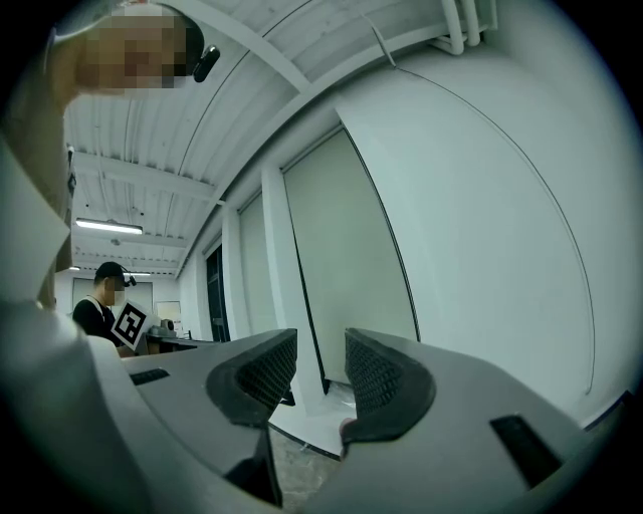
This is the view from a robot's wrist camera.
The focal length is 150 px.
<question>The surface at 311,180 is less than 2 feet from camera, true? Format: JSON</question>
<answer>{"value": false}</answer>
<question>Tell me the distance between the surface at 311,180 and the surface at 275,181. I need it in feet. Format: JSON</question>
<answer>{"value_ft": 1.2}</answer>
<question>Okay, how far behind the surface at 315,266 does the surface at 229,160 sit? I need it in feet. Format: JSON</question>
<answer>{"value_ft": 0.9}</answer>
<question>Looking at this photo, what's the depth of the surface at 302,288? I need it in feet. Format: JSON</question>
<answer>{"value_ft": 3.9}</answer>
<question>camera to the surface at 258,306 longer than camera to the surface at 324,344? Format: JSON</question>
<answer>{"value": true}</answer>
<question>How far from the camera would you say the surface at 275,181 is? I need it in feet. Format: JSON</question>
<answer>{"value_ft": 4.4}</answer>
